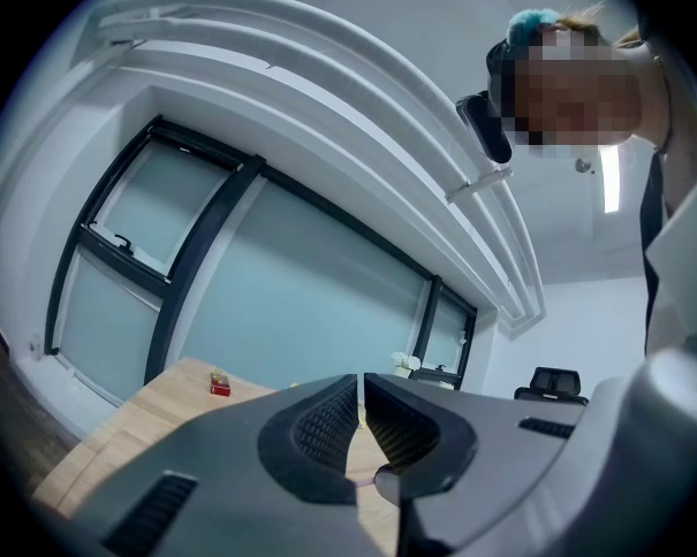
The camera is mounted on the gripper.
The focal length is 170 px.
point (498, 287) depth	1.49 m
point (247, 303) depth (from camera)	0.83 m
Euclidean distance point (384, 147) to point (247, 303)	1.09 m
